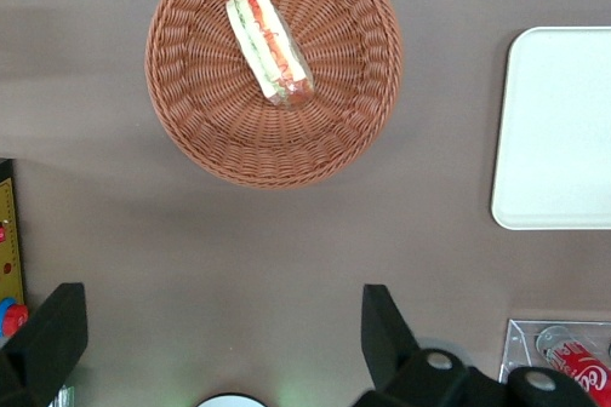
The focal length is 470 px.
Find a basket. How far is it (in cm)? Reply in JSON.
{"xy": [255, 143], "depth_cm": 60.4}
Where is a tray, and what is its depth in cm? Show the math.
Pixel: (572, 137)
Edges: (569, 28), (569, 228)
Size in the image = 228 - 28 = 200 px
True size: about 26.5 cm
Depth = focal length * true size / size in the image = 470 * 26.5 / 200 = 62.3 cm
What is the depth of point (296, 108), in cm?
58.9
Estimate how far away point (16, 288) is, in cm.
64.2
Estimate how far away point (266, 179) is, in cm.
57.4
